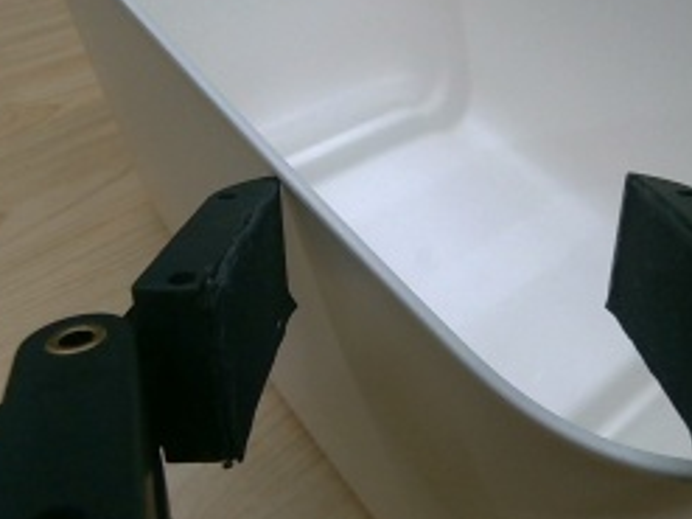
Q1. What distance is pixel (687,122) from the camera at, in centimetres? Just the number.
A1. 24.8

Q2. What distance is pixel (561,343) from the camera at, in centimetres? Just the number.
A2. 23.8

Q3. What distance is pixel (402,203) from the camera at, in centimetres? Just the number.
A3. 28.7

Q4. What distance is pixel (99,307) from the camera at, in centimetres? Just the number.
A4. 25.9

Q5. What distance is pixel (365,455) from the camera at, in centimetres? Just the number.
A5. 16.3

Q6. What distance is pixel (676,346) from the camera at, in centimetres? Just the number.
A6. 8.5

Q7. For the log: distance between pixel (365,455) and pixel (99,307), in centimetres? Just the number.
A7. 14.5

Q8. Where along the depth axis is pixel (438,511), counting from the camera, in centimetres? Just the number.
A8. 12.9

